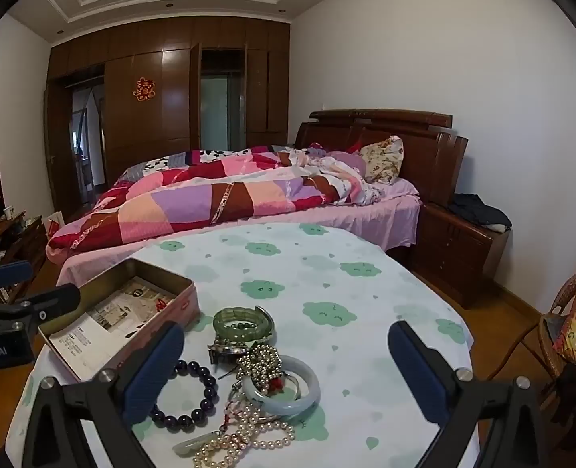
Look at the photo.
Q1. Nearer to camera: the point at 144,290, or the point at 312,446?
Options: the point at 312,446 | the point at 144,290
A1. the point at 312,446

Q2. Tell me the distance from the viewpoint to the point at 219,325.
Options: 1.145 metres | 0.257 metres | 0.543 metres
A2. 0.257 metres

Q3. Measure the point at 312,446 to the point at 144,290, straight line.
Options: 0.172 metres | 0.314 metres
A3. 0.314 metres

Q4. Has the point at 378,186 got more than 0.7 metres of space between it and the camera?
Options: Yes | No
A4. Yes

